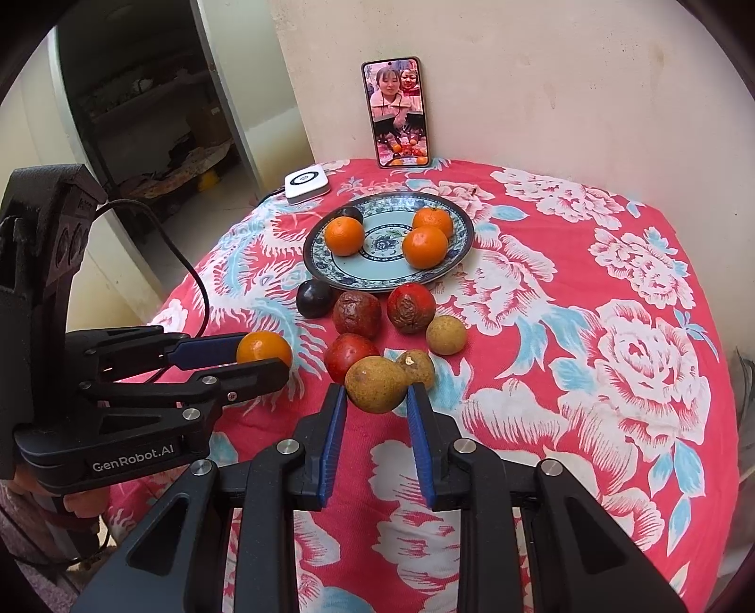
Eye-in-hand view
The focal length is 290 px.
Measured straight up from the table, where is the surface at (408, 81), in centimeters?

12.6

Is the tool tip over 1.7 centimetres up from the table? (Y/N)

Y

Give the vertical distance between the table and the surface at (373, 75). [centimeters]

14.0

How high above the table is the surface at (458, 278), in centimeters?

0.0

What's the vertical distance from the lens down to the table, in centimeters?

15.2

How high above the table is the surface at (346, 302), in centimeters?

2.6

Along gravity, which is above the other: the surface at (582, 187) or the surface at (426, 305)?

surface at (426, 305)

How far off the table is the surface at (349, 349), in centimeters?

2.6

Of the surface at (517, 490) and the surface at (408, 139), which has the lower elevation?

surface at (408, 139)

